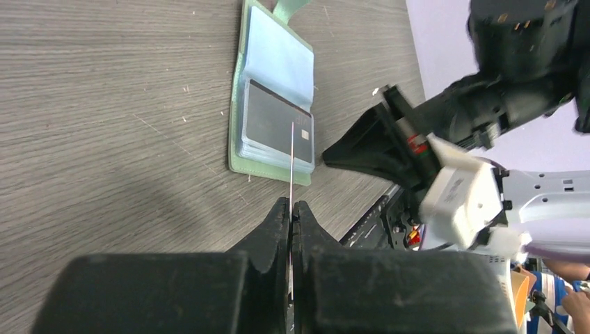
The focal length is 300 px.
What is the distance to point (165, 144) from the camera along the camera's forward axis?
0.20m

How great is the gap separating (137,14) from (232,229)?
0.534 feet

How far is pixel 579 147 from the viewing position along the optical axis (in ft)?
1.96

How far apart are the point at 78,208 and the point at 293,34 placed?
0.803 ft

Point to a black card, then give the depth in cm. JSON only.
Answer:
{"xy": [275, 122], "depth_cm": 26.6}

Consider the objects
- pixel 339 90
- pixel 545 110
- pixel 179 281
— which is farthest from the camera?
pixel 339 90

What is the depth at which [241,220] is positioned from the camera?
0.24 meters

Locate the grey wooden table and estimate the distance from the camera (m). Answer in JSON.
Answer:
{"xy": [104, 104], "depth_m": 0.174}

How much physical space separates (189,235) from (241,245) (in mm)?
135

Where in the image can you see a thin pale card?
[291, 167]

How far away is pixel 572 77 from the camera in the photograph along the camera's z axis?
0.22m

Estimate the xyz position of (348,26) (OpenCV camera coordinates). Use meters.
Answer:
(0.076, -0.203, 0.427)

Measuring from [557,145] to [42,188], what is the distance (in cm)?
82.0

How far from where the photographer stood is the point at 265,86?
268mm

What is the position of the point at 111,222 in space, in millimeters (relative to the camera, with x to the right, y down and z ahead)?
(-105, 31, 171)

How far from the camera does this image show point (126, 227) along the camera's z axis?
17.7 centimetres

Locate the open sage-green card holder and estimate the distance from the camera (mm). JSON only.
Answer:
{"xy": [278, 59], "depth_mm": 282}

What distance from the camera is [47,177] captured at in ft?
0.49

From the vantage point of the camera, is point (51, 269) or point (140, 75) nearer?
point (51, 269)

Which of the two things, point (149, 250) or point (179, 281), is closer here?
point (179, 281)

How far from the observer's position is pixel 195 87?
8.77 inches
